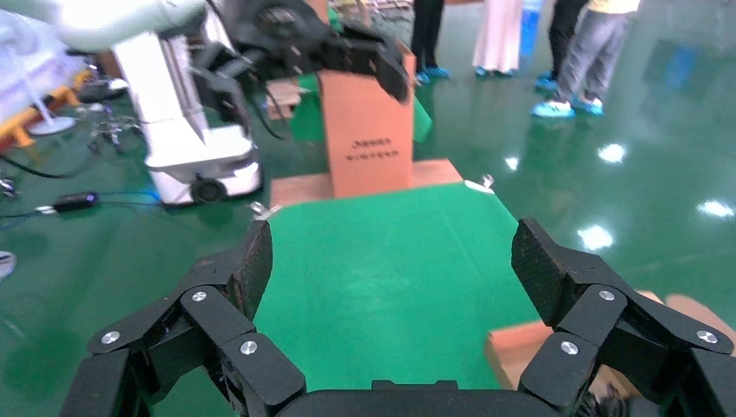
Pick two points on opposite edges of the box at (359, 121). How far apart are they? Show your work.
Physical size ~ 35.7 cm
Endpoints: (325, 125), (413, 115)
Size in the image = sqrt((413 - 325)**2 + (125 - 115)**2) = 89 px
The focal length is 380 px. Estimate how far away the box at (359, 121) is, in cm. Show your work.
Depth = focal length * physical size / size in the image = 380 * 35.7 / 89 = 152.4 cm
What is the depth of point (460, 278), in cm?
72.8
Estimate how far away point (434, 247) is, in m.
0.80
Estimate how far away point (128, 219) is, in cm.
189.0
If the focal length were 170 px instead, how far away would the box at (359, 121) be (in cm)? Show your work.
Depth = focal length * physical size / size in the image = 170 * 35.7 / 89 = 68.2 cm
